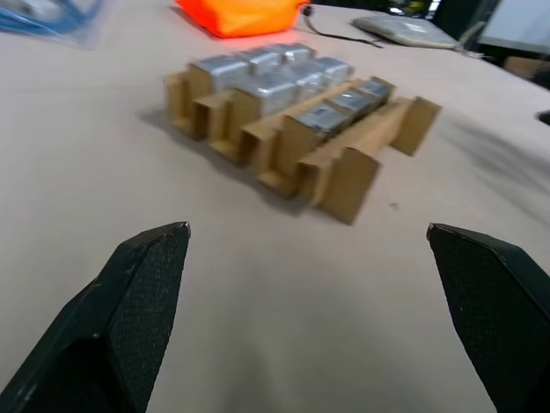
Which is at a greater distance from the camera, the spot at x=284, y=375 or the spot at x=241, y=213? the spot at x=241, y=213
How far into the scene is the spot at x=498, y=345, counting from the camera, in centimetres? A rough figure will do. 7 cm
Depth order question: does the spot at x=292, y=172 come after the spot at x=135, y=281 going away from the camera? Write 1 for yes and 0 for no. 1
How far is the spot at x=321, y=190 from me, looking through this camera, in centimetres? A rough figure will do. 22 cm
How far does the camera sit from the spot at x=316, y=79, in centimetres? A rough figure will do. 28 cm
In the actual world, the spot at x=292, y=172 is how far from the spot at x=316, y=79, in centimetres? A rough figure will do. 10 cm
